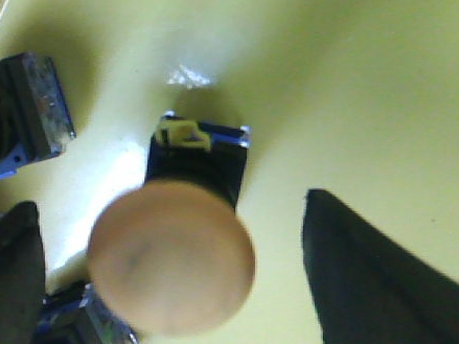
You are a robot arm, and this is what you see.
### How far is the yellow tray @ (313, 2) from where the fingertips are in cm? Just the number.
9.5

